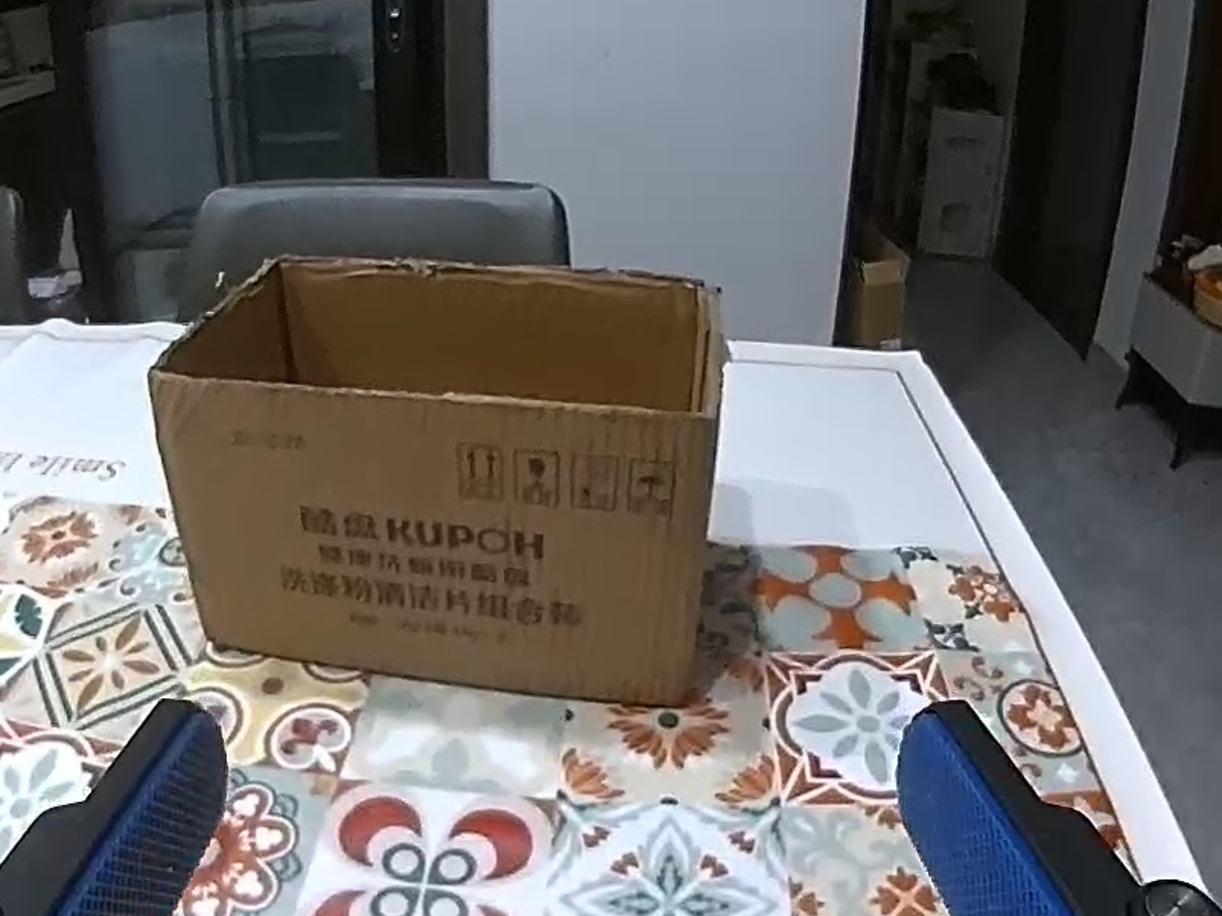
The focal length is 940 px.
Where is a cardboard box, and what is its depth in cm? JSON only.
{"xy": [458, 473], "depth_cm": 35.7}
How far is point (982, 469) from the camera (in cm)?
59.5
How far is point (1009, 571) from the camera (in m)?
0.494
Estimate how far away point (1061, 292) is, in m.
2.864
